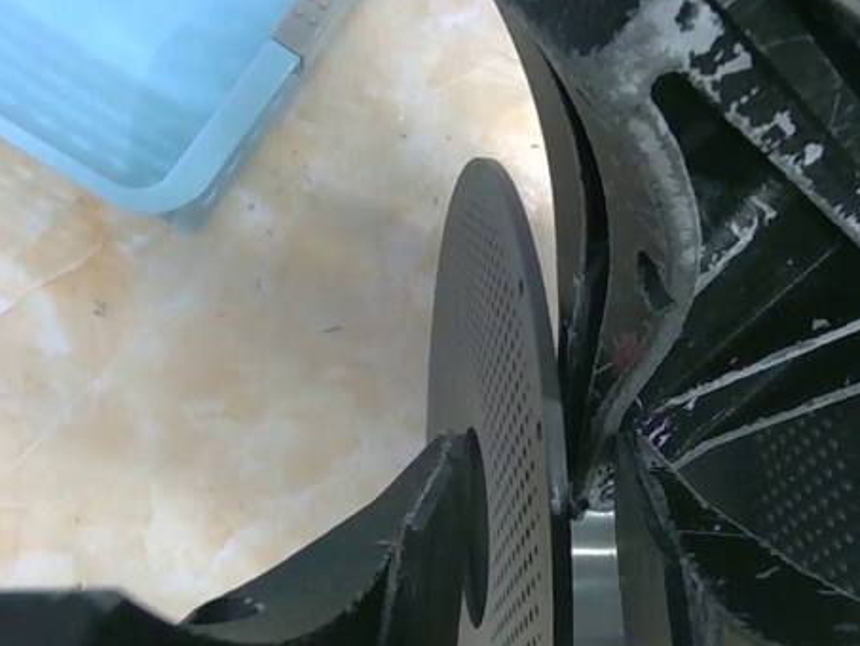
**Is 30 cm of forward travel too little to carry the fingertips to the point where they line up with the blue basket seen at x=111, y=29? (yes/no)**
No.

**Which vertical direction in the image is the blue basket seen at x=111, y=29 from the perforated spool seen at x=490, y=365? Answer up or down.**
Up.

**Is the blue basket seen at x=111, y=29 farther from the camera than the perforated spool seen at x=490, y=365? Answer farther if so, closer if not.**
Farther.

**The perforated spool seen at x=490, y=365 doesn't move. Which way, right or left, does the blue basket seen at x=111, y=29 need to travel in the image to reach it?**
Right.

